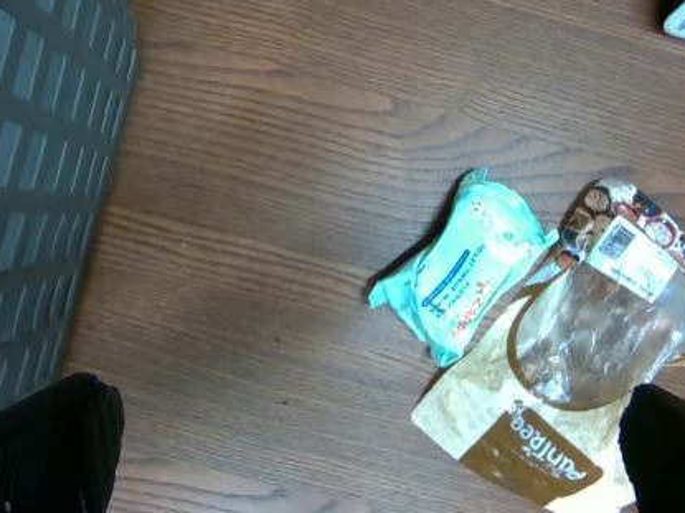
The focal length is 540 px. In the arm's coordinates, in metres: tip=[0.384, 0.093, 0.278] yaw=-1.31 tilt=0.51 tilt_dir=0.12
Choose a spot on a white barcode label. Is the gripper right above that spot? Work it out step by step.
White barcode label: pixel (626, 256)
Spot straight below the gripper: (333, 284)
Offset right in the picture ≈ 0.194 m
Offset up in the picture ≈ 0.023 m
Picture right, in the arm's axes = (cos(yaw), sin(yaw)) = (cos(-1.31), sin(-1.31)) = (0.258, -0.966)
Picture up, in the arm's axes = (-sin(yaw), cos(yaw)) = (0.966, 0.258)
Move = offset right × picture right + offset up × picture up = 0.194 × (0.258, -0.966) + 0.023 × (0.966, 0.258) = (0.072, -0.181) m
Goal = tip + move = (0.384, 0.093) + (0.072, -0.181) = (0.456, -0.088) m
Length of the move = √(0.072² + (-0.181)²) = 0.195 m
Lined up (within 0.02 m)? 0.195 ≥ 0.02, so no
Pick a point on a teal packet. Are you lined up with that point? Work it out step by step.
Teal packet: pixel (443, 289)
Spot straight below the gripper: (333, 284)
Offset right in the picture ≈ 0.070 m
Offset up in the picture ≈ 0.000 m
Picture right, in the arm's axes = (cos(yaw), sin(yaw)) = (cos(-1.31), sin(-1.31)) = (0.258, -0.966)
Picture up, in the arm's axes = (-sin(yaw), cos(yaw)) = (0.966, 0.258)
Move = offset right × picture right + offset up × picture up = 0.070 × (0.258, -0.966) + 0.000 × (0.966, 0.258) = (0.018, -0.068) m
Goal = tip + move = (0.384, 0.093) + (0.018, -0.068) = (0.402, 0.025) m
Length of the move = √(0.018² + (-0.068)²) = 0.070 m
Lined up (within 0.02 m)? 0.070 ≥ 0.02, so no
